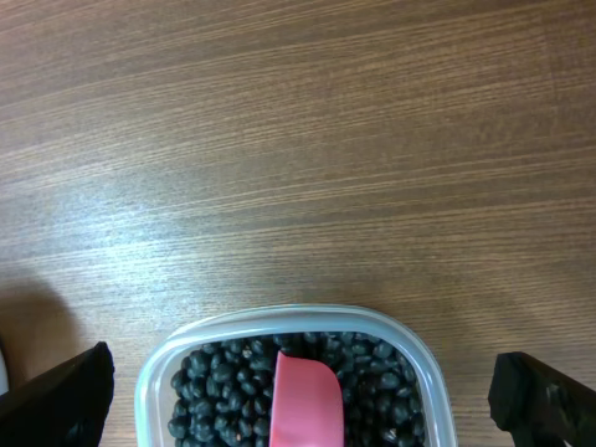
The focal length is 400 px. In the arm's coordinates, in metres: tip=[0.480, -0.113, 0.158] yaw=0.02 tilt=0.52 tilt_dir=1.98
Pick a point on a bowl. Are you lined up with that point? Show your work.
Bowl: pixel (297, 317)
Spot straight below the gripper: (354, 306)
Error right in the picture ≈ -0.028 m
Error up in the picture ≈ -0.005 m
Picture right, in the arm's axes = (cos(yaw), sin(yaw)) = (cos(0.02), sin(0.02)) = (1.000, 0.020)
Picture up, in the arm's axes = (-sin(yaw), cos(yaw)) = (-0.020, 1.000)
Move = error right × picture right + error up × picture up = -0.028 × (1.000, 0.020) + (-0.005) × (-0.020, 1.000) = (-0.028, -0.006) m
Goal = tip + move = (0.480, -0.113) + (-0.028, -0.006) = (0.452, -0.119) m
Distance to move = √((-0.028)² + (-0.006)²) = 0.029 m
Lined up (within 0.02 m)? 0.029 ≥ 0.02, so no
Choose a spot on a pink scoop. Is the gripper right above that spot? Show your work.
Pink scoop: pixel (308, 401)
Spot straight below the gripper: (354, 306)
Error right in the picture ≈ -0.023 m
Error up in the picture ≈ -0.046 m
Picture right, in the arm's axes = (cos(yaw), sin(yaw)) = (cos(0.02), sin(0.02)) = (1.000, 0.020)
Picture up, in the arm's axes = (-sin(yaw), cos(yaw)) = (-0.020, 1.000)
Move = error right × picture right + error up × picture up = -0.023 × (1.000, 0.020) + (-0.046) × (-0.020, 1.000) = (-0.022, -0.046) m
Goal = tip + move = (0.480, -0.113) + (-0.022, -0.046) = (0.458, -0.159) m
Distance to move = √((-0.022)² + (-0.046)²) = 0.051 m
Lined up (within 0.02 m)? 0.051 ≥ 0.02, so no
